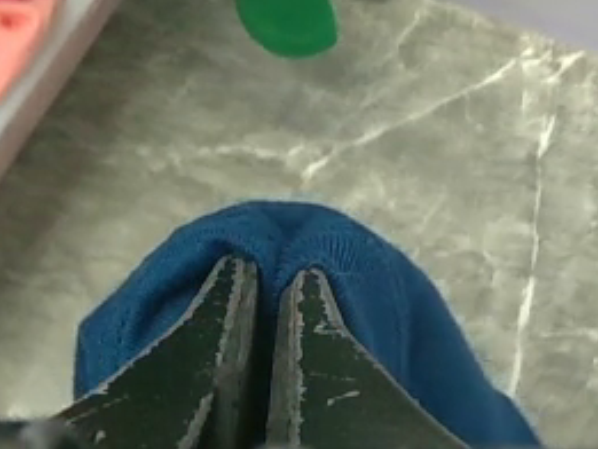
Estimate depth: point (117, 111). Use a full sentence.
From where the picture was taken, point (117, 111) is about 53.8 centimetres away.
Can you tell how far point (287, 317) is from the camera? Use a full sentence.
The range from the camera to point (287, 317) is 11.4 centimetres.
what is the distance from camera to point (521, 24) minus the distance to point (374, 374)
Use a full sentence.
The extra depth of point (521, 24) over point (374, 374) is 48.5 centimetres.
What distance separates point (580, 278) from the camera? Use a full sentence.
The z-distance from the camera to point (580, 278) is 50.6 centimetres.
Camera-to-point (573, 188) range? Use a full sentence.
Point (573, 188) is at a depth of 53.0 centimetres.
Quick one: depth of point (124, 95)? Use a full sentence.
Point (124, 95) has a depth from the camera of 54.3 centimetres.
